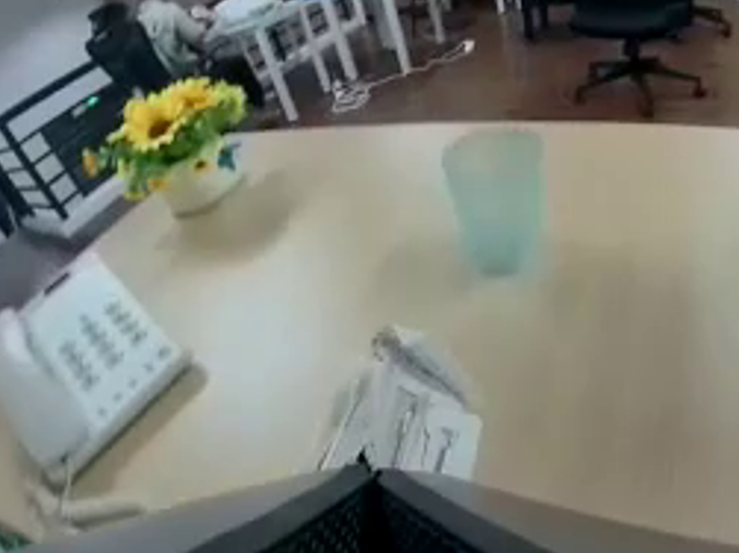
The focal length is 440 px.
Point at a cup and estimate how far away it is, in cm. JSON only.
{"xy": [493, 172], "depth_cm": 33.4}
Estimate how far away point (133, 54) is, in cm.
214.3
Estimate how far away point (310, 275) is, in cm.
44.9
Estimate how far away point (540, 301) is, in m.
0.337
